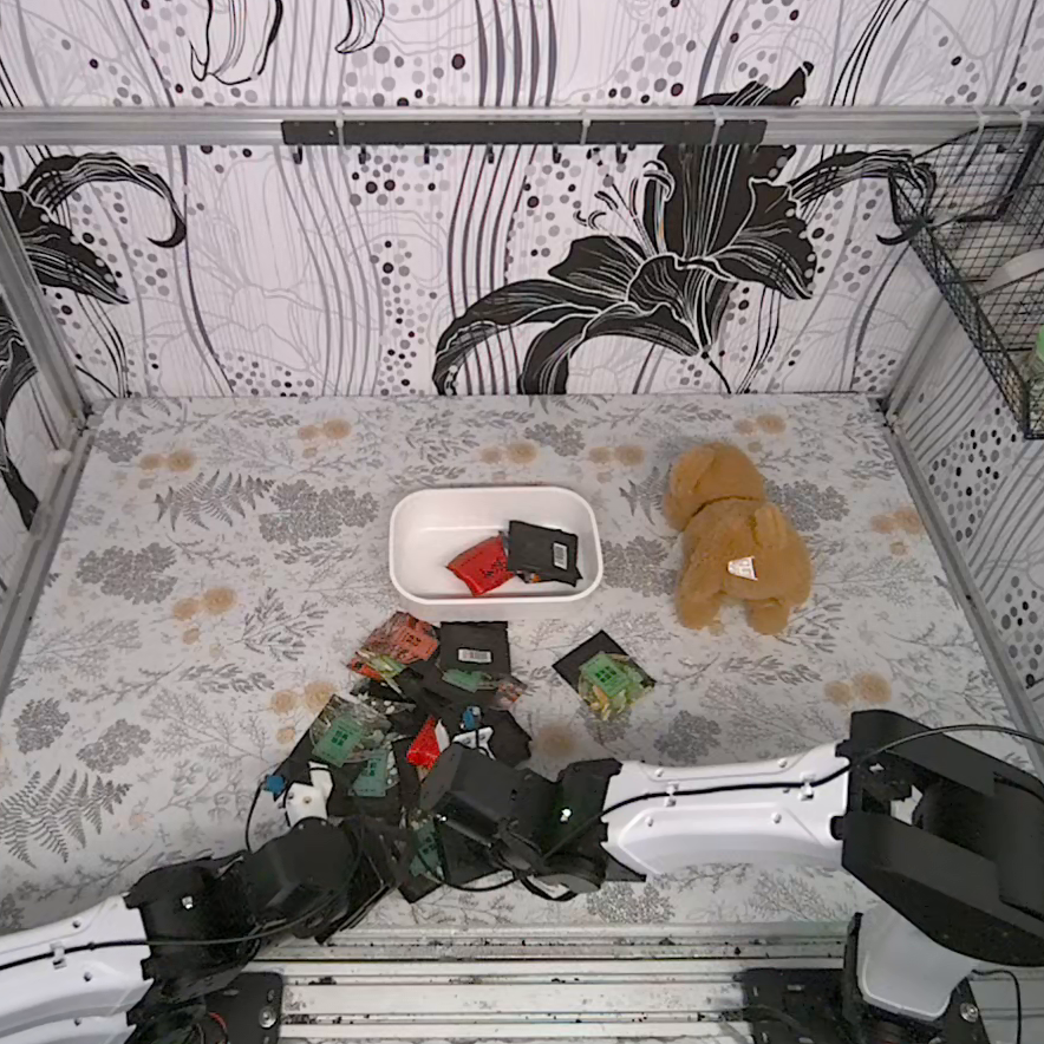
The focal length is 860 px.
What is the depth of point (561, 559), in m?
1.05
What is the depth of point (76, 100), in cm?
93.1
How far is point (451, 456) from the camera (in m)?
1.18
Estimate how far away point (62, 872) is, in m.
0.84
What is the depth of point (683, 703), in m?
0.95
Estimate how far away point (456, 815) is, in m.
0.66
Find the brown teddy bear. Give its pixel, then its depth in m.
(733, 546), 0.917 m
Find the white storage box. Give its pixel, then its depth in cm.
(426, 527), 107.3 cm
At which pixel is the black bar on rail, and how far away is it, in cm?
(692, 134), 92.1 cm
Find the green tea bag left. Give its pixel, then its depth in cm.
(350, 732), 91.7 cm
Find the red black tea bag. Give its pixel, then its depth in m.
(400, 641), 0.968 m
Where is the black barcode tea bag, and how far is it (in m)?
(474, 656), 0.951 m
